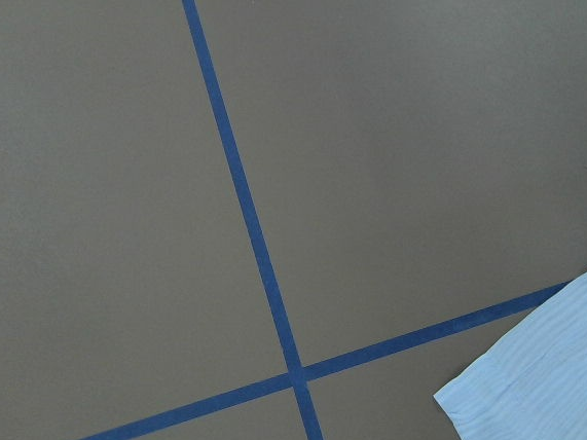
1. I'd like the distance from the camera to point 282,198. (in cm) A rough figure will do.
Roughly 36 cm.
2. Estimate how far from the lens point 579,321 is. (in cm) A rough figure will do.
33 cm, roughly.
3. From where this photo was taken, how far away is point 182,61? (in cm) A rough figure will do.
It's about 38 cm away.
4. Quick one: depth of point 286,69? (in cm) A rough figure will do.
About 38 cm from the camera.
